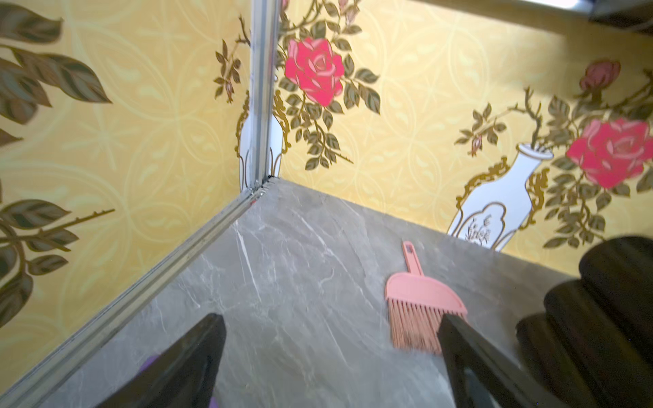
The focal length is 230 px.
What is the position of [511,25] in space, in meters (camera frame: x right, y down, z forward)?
(0.288, -0.254, 0.357)

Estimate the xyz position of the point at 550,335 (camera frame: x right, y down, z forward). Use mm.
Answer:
(261, 152, 267)

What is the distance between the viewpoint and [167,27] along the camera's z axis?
0.261m

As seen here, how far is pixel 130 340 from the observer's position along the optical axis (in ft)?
0.763

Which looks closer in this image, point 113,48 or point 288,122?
point 113,48

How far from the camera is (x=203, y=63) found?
32.4 cm

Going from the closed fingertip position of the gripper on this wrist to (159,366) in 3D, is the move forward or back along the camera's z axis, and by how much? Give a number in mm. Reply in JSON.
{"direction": "back", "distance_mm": 25}

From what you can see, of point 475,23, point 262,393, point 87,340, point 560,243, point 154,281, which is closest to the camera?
point 262,393

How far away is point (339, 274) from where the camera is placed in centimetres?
35.5

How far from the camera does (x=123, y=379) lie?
208 millimetres

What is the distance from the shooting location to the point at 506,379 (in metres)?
0.061

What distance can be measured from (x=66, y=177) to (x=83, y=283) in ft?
0.385

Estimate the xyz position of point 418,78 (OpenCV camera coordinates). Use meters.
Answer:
(0.162, -0.202, 0.411)

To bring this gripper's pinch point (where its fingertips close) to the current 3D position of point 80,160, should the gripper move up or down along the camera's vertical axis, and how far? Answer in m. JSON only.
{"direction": "up", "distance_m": 0.084}

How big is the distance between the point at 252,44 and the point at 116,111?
263 millimetres

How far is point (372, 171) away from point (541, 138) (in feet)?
1.016

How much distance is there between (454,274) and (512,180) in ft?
0.728

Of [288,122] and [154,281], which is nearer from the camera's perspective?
[154,281]

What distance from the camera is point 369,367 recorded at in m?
0.254

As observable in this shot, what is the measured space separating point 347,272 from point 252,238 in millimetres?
165

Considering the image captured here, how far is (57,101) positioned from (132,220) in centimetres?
14.2

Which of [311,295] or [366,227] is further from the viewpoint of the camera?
[366,227]

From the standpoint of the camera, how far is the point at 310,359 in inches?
9.83

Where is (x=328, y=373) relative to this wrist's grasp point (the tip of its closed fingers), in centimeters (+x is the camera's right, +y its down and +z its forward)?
(0.0, 12.4, 14.6)

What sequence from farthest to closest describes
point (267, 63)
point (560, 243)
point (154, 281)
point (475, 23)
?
1. point (560, 243)
2. point (267, 63)
3. point (475, 23)
4. point (154, 281)

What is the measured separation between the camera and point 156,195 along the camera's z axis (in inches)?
12.30

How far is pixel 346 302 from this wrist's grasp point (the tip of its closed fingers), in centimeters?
23.8
